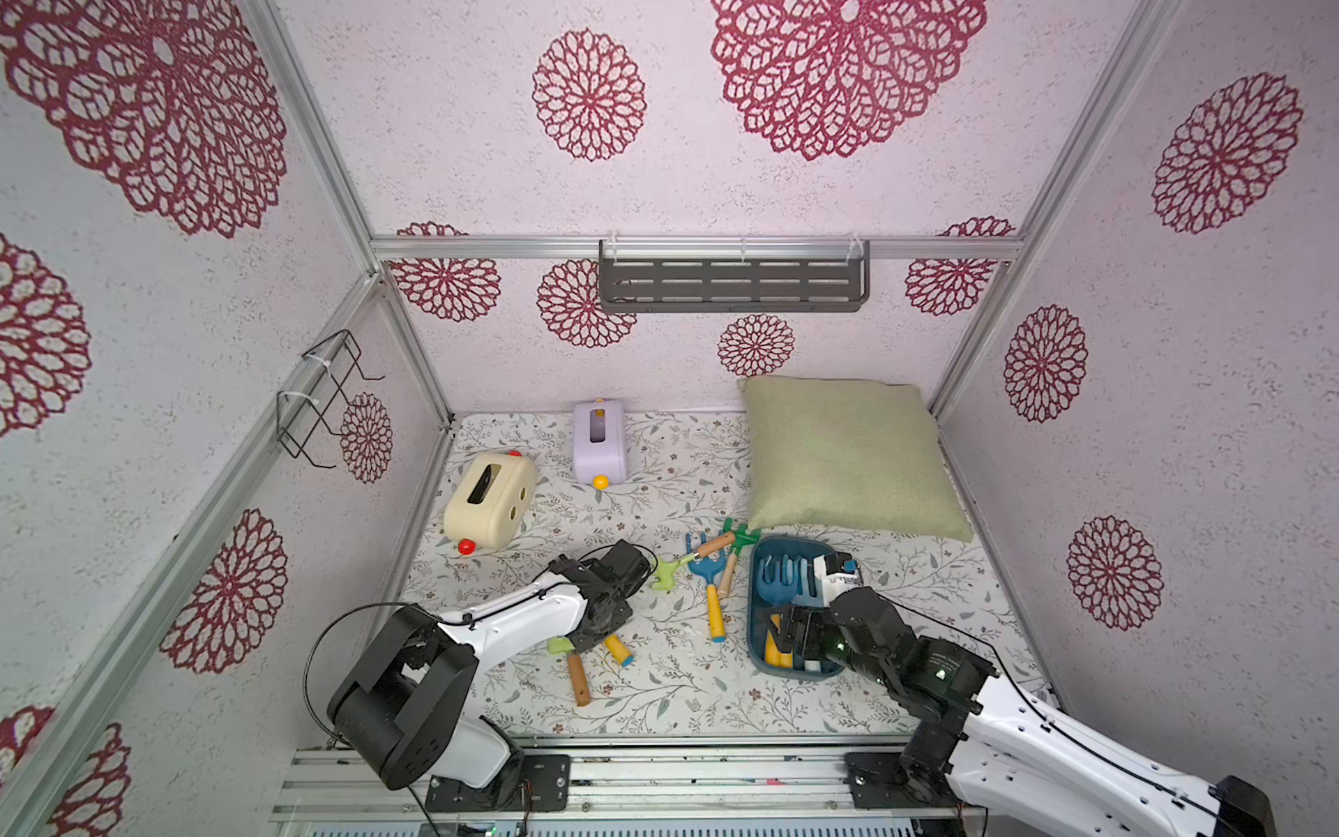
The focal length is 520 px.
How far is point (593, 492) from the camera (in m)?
1.098
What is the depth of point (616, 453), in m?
1.042
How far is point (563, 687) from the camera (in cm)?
84.7
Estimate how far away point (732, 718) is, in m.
0.817
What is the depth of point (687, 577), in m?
0.969
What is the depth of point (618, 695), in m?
0.841
